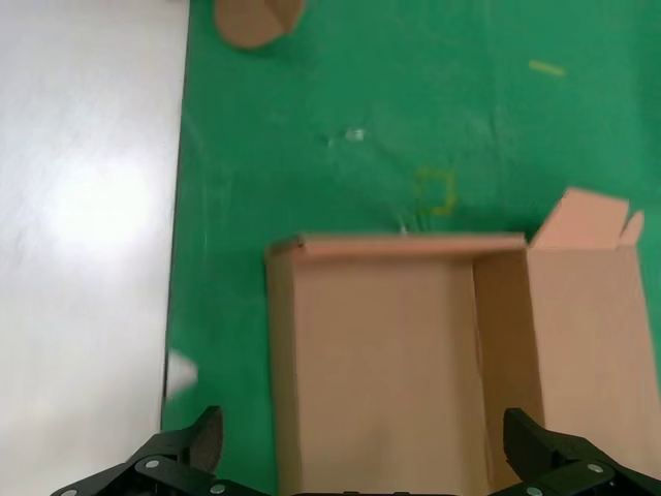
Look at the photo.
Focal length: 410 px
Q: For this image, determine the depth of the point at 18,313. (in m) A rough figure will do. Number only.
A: 0.20
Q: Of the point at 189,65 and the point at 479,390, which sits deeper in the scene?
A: point at 479,390
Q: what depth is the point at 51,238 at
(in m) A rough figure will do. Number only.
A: 0.21
